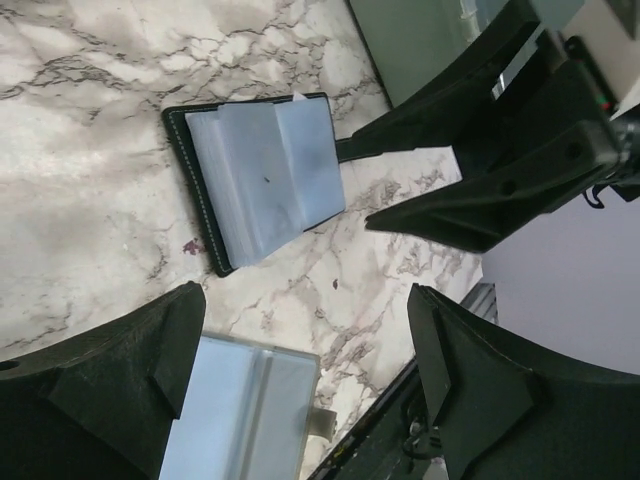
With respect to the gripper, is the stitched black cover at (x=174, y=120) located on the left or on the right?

left

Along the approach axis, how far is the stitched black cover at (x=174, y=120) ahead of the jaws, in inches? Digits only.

4.5

